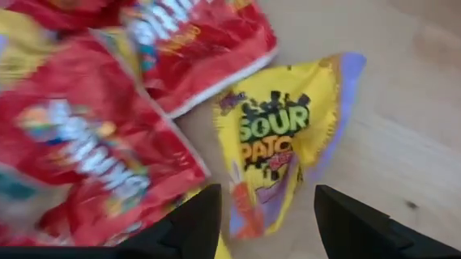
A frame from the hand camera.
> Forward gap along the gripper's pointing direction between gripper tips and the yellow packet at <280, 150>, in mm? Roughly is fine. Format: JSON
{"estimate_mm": 15}
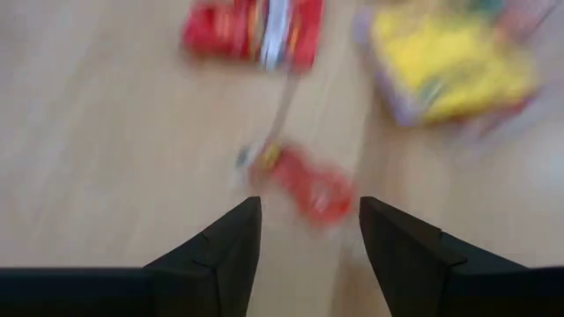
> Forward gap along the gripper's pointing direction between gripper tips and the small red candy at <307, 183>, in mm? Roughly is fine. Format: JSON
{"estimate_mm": 35}
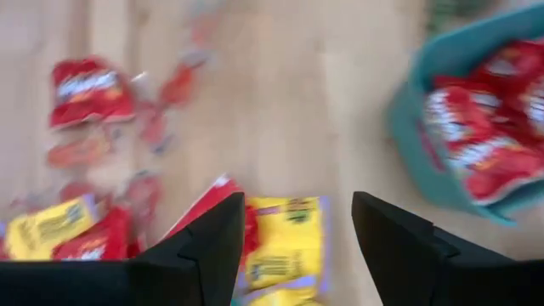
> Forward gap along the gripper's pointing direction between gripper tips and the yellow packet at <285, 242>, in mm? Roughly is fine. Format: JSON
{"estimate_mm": 98}
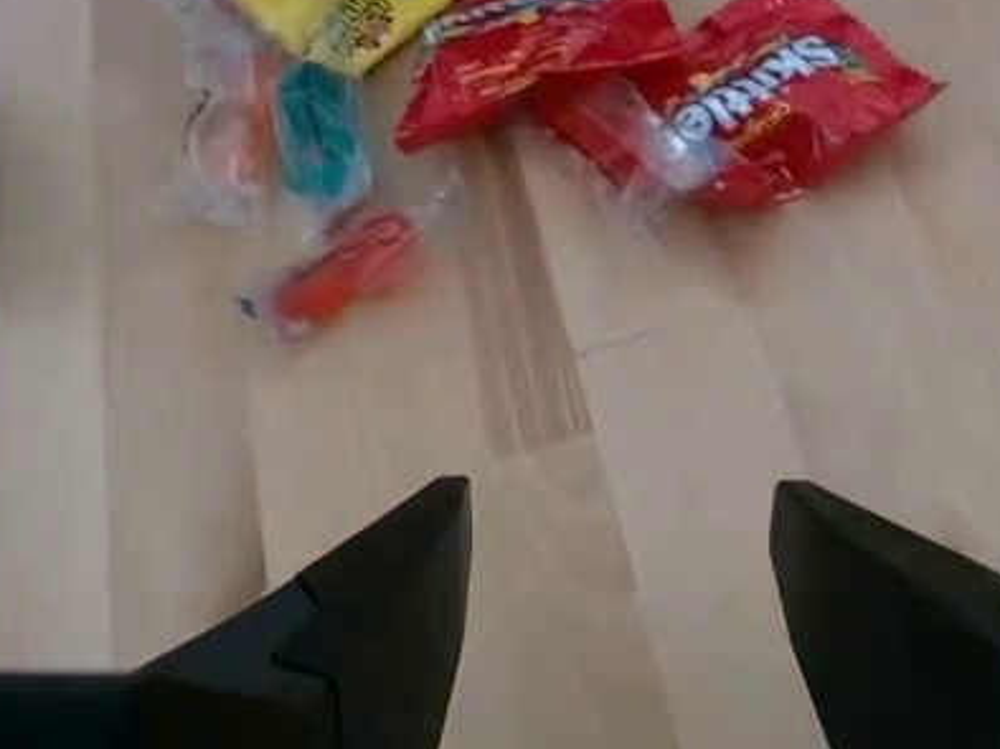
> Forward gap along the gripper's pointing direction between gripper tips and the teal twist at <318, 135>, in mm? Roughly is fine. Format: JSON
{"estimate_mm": 159}
